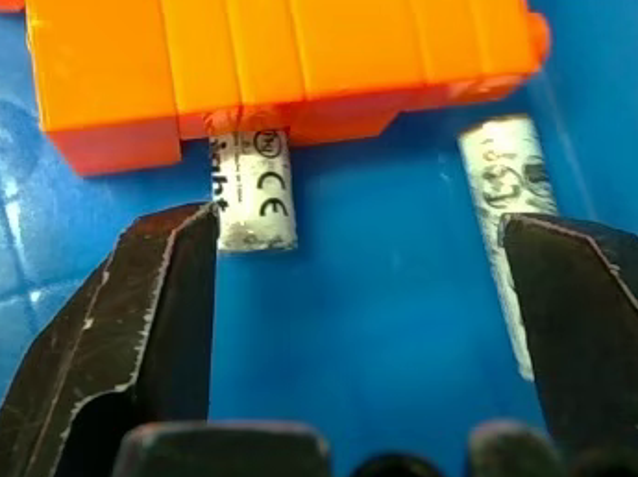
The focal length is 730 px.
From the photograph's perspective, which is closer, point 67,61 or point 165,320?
point 165,320

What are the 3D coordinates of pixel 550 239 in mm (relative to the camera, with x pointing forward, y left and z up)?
(103, -32, 0)

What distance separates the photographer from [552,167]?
0.451 feet

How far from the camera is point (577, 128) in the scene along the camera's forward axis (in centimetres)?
13.8

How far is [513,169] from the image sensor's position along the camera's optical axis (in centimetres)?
12.5

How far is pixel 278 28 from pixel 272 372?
56 millimetres

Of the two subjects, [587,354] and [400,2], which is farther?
[400,2]

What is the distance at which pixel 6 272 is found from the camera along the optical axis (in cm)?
11.8

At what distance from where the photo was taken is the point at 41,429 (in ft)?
0.203

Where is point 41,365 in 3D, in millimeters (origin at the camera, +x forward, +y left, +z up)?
(68, 26, -12)

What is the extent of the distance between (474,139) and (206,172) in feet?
0.156

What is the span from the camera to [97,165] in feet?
0.385

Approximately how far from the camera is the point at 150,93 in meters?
0.098

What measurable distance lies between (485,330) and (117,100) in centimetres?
7.5

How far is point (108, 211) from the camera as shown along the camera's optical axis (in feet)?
0.404

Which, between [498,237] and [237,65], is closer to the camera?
[237,65]

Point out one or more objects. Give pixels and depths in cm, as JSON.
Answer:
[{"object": "long orange block", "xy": [278, 23], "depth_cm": 10.3}, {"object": "battery", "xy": [252, 191], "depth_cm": 11.6}]

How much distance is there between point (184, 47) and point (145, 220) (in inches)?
1.07
